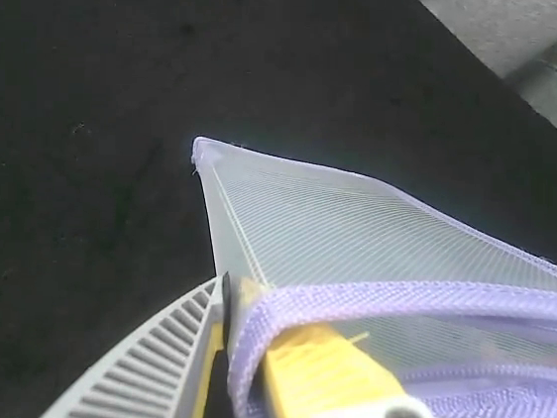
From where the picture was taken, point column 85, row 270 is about 25cm away.
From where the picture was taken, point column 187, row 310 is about 11cm away.
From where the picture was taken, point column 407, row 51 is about 33cm away.
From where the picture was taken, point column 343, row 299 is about 10cm away.
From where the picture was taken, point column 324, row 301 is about 10cm away.
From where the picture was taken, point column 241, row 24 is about 31cm away.
